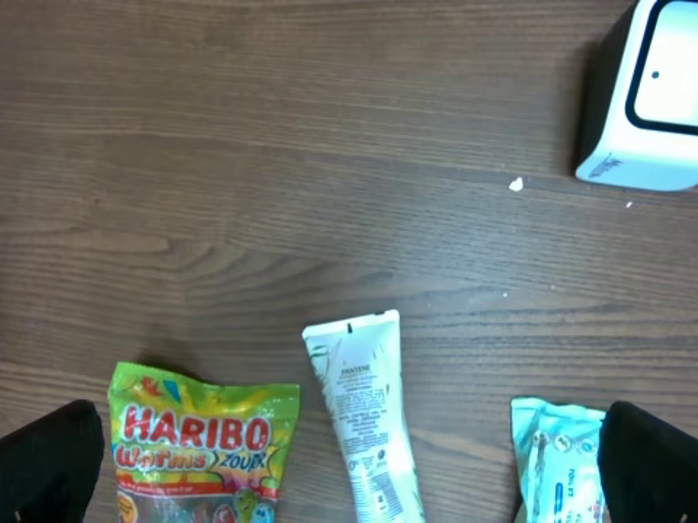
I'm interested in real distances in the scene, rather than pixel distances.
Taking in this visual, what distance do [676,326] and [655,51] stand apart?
0.676ft

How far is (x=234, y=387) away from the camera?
377 millimetres

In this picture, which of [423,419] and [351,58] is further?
[351,58]

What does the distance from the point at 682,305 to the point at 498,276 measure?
5.72 inches

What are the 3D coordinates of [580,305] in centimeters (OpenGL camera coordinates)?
(18.3, -3.5, -37.4)

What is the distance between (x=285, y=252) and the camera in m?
0.389

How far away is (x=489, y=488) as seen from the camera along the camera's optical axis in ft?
1.202

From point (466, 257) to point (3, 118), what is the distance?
42.0 centimetres

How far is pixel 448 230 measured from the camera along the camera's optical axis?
1.260ft

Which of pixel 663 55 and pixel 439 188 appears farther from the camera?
pixel 439 188

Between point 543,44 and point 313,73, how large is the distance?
193 mm

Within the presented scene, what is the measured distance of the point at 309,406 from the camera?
37.8 centimetres

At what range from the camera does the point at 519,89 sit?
15.40 inches

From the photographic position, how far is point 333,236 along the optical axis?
389mm

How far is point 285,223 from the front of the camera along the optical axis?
0.391m

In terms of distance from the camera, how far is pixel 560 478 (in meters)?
0.330

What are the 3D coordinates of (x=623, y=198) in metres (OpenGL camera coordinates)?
(0.220, 0.051, -0.380)

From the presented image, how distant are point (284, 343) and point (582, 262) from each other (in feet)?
0.813

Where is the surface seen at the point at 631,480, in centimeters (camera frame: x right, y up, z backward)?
(5.0, -3.8, -8.2)

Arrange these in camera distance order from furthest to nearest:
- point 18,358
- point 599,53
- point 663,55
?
1. point 18,358
2. point 599,53
3. point 663,55

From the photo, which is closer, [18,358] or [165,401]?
[165,401]

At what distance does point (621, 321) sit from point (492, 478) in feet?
0.525

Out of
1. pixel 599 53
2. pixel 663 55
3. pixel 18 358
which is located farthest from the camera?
pixel 18 358
